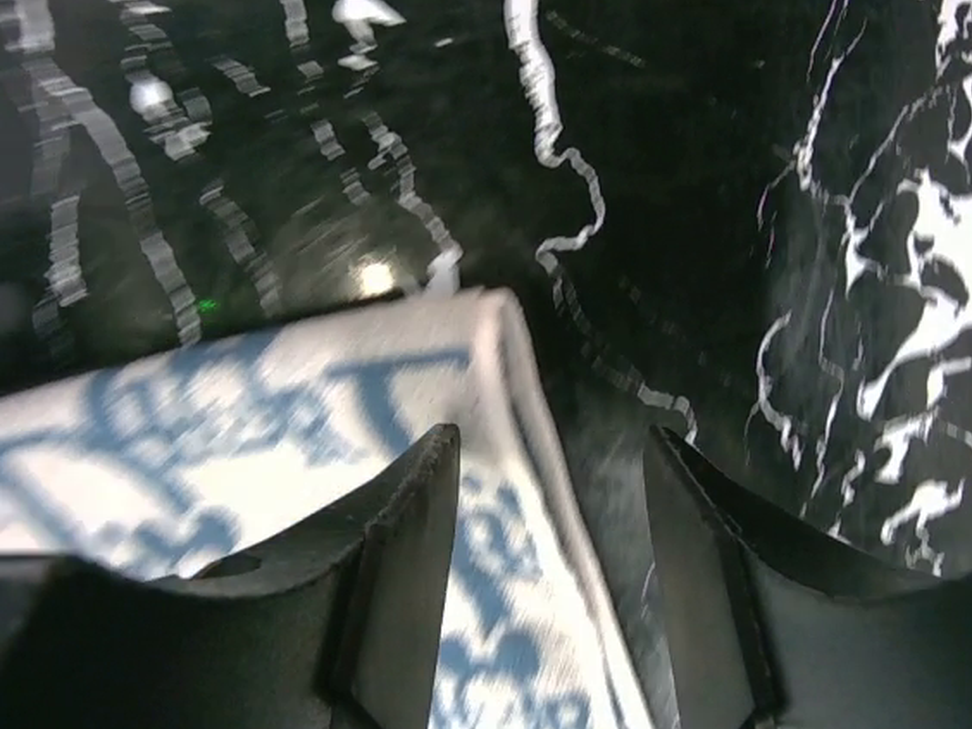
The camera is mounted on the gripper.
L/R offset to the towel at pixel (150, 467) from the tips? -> Seen from the wrist camera, the towel is offset from the fingertips by 10.6 cm left.
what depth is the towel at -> The camera's distance to the towel comes out to 17.6 cm.
